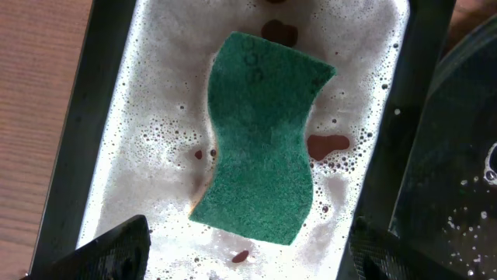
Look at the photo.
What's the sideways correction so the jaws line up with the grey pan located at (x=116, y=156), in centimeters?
left: 8.4 centimeters
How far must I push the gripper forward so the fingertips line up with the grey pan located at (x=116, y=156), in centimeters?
6.7 centimeters
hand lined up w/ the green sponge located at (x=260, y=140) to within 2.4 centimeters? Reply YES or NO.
YES
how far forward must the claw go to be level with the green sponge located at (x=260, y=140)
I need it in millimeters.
61 millimeters
